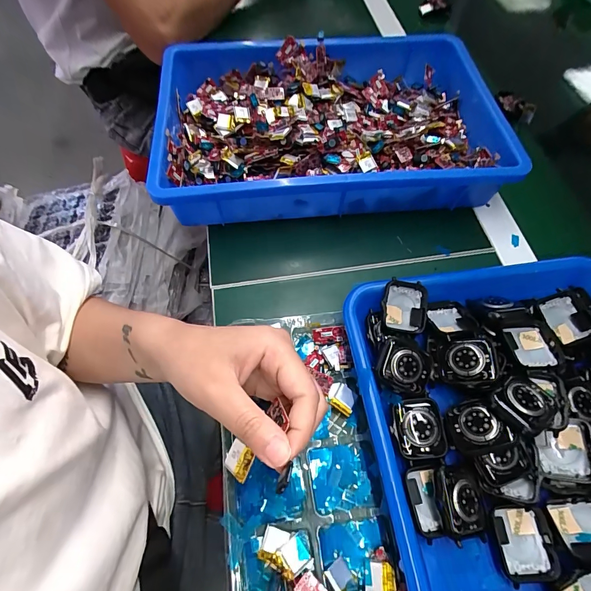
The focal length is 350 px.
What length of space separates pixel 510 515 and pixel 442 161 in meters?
0.314

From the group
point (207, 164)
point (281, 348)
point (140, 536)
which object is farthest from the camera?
point (207, 164)

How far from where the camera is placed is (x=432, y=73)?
43.4 cm

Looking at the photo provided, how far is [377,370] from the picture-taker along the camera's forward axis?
0.850 feet

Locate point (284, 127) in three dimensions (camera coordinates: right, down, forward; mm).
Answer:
(-12, -182, 375)

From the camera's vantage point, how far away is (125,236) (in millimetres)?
732

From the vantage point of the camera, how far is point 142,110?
0.861 m

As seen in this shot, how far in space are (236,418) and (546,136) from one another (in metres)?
1.592

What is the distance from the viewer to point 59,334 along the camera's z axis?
29.7 centimetres

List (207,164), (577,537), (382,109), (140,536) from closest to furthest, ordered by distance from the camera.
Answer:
(577,537), (140,536), (207,164), (382,109)

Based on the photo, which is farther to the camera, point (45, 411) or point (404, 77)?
point (404, 77)

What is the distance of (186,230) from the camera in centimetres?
85.9

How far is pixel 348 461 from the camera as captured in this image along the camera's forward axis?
0.262 metres

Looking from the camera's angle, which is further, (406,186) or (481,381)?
(406,186)

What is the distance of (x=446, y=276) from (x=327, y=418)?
0.156 m

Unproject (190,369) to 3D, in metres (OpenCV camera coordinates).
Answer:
(-0.059, 0.042, 0.196)

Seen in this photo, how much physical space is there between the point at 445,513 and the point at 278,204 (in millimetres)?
279

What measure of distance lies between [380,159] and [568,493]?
34.8 cm

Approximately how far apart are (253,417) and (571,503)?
23.7 centimetres

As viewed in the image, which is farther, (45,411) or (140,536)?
(140,536)

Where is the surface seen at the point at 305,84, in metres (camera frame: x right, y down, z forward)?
(0.012, -0.258, 0.424)

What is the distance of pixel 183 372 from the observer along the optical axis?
0.199 m

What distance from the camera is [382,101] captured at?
17.09 inches
